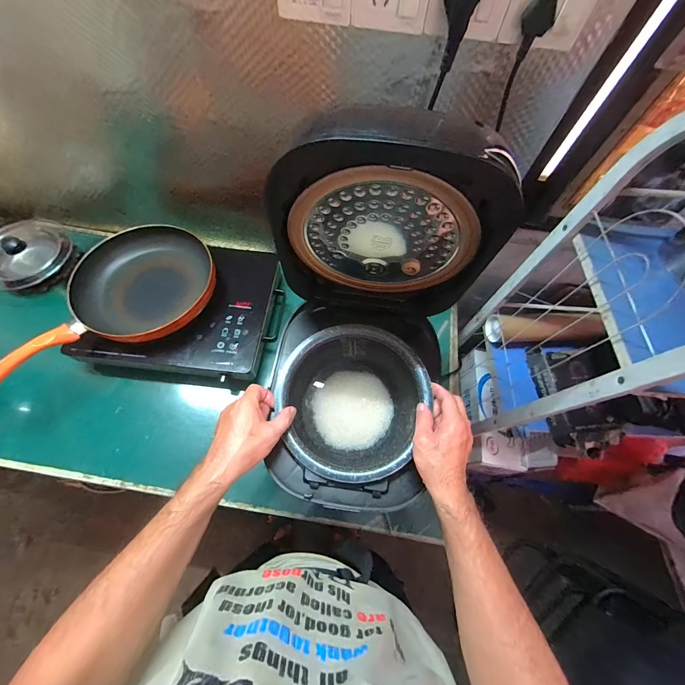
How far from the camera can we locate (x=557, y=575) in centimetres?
118.6

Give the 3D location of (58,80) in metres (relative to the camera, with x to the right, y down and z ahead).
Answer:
(-0.724, -0.669, 0.782)

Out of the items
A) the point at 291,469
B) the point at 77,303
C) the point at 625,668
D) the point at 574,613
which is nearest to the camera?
the point at 291,469

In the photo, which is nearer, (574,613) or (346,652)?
(346,652)

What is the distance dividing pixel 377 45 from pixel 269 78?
178 mm

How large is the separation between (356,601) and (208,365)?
0.47 metres

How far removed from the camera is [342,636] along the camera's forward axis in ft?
0.96

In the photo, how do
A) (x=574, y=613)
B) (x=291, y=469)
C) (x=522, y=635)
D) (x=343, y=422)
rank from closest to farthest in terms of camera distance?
(x=522, y=635)
(x=291, y=469)
(x=343, y=422)
(x=574, y=613)

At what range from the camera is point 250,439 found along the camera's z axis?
0.39 metres

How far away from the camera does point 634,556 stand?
113.7cm

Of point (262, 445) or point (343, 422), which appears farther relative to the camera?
point (343, 422)

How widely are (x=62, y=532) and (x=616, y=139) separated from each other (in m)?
2.23

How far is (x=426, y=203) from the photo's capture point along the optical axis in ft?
1.05

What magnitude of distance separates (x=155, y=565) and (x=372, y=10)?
660 millimetres

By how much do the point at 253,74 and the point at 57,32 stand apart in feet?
2.12

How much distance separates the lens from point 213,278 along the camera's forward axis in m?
0.66

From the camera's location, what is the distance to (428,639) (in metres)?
0.37

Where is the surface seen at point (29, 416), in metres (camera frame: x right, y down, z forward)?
(-0.738, 0.175, 0.723)

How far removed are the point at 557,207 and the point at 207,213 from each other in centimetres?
79.7

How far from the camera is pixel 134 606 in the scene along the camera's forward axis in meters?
0.30

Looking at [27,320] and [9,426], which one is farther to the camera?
[27,320]

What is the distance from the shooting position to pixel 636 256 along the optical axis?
1.291 ft

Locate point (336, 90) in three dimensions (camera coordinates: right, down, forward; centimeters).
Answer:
(-1.0, -39.7, 48.3)
